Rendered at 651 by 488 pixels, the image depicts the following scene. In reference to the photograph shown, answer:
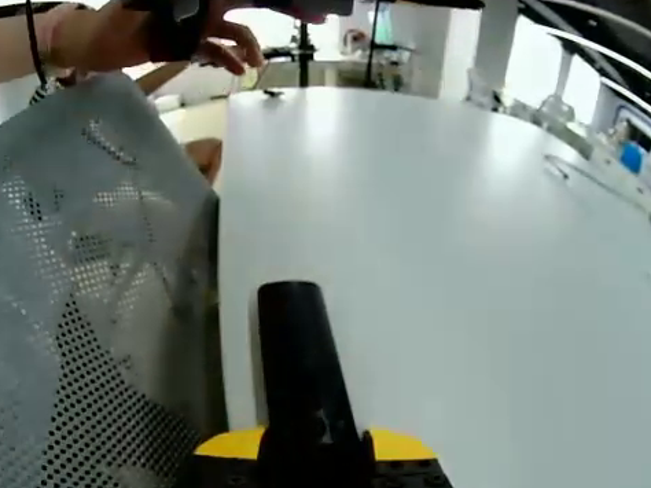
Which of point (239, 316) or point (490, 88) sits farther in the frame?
point (490, 88)

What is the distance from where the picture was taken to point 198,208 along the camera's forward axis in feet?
0.73

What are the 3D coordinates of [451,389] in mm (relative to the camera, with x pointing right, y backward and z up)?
(68, -129, -74)

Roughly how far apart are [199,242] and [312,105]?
428mm

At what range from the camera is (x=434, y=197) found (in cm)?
27.6

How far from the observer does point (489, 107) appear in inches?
95.79

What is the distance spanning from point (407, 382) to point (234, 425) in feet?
0.29

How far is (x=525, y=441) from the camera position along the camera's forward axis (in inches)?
4.02

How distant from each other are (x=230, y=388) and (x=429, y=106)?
0.74 meters

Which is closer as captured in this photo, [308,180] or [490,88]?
[308,180]

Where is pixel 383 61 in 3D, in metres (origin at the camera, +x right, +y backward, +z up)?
(0.426, -1.781, 1.344)

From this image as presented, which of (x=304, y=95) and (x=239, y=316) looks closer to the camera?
(x=239, y=316)

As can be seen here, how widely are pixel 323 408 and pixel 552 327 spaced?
0.18 meters

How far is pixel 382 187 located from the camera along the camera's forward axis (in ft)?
0.92

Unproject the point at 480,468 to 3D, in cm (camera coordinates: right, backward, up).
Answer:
(7.9, -9.5, -10.5)

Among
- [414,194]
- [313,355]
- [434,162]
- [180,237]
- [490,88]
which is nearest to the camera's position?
[313,355]

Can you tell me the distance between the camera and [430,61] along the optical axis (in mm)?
3162

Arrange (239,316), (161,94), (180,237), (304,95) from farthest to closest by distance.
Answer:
(161,94)
(304,95)
(180,237)
(239,316)

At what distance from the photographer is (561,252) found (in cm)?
23.4

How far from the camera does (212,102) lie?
3.04 metres

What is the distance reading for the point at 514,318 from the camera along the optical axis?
0.17 meters

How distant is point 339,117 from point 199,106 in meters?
3.22

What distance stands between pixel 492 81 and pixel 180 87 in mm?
3524
